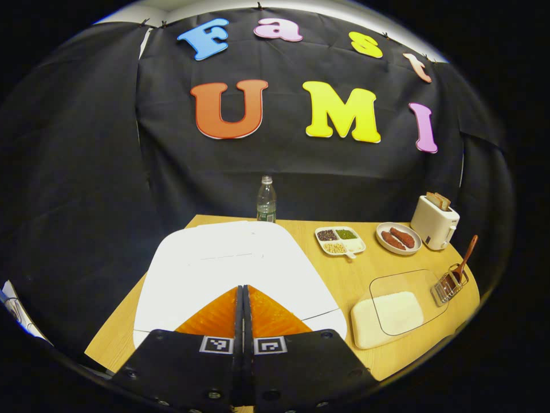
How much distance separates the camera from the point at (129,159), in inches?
21.4 inches
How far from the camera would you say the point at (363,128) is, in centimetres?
62.3 centimetres
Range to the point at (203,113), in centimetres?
58.4 centimetres
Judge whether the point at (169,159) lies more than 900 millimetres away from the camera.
nope
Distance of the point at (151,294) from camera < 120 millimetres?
nope
